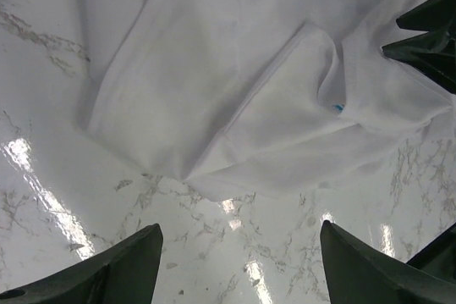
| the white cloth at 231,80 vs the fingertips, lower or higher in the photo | higher |
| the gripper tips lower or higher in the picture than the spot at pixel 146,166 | lower |
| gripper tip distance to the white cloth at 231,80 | 18.1 cm |
